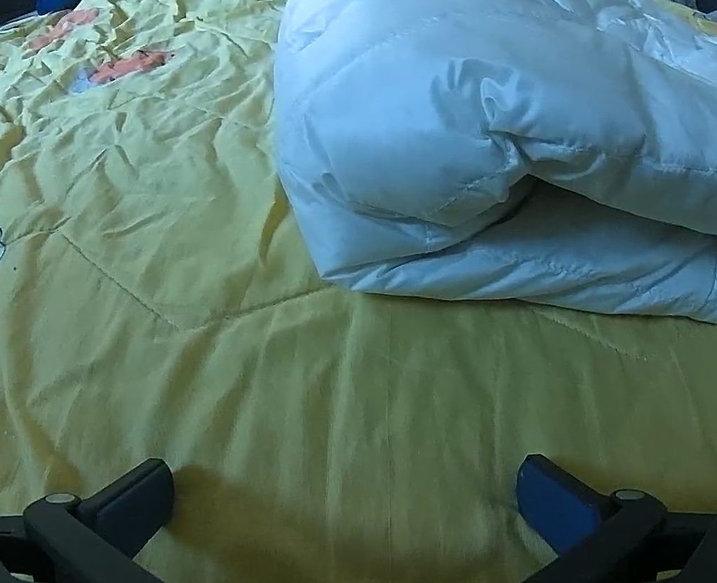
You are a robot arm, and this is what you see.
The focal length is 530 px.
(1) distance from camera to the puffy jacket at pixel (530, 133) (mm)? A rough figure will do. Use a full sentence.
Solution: The range from the camera to the puffy jacket at pixel (530, 133) is 127 mm.
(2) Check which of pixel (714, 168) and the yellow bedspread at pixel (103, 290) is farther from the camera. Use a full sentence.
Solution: Of the pair pixel (714, 168) and the yellow bedspread at pixel (103, 290), the one farther out is the yellow bedspread at pixel (103, 290).
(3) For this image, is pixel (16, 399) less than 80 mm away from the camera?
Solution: no
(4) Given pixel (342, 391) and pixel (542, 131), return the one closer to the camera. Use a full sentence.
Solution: Of the two, pixel (342, 391) and pixel (542, 131), the one nearest the camera is pixel (542, 131).
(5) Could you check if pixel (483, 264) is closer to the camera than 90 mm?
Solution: no
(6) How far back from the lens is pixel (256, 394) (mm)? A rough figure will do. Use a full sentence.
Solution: The camera is separated from pixel (256, 394) by 163 mm.
